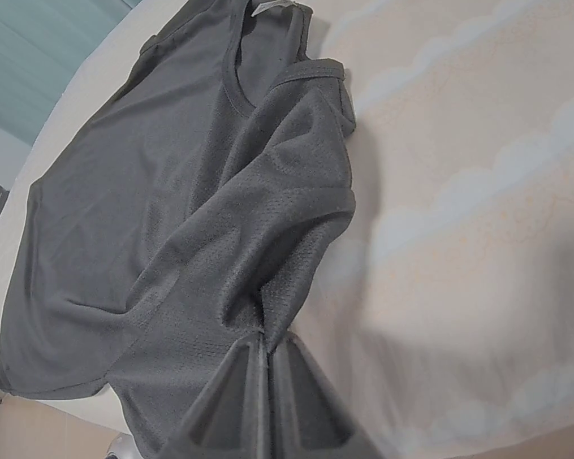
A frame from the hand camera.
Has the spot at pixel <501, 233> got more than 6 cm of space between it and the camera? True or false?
True.
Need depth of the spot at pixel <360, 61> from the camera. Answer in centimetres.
Roughly 15.7 cm.
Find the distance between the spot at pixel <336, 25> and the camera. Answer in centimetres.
Roughly 18.0 cm.
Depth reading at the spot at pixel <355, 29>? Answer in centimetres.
Roughly 16.8 cm.
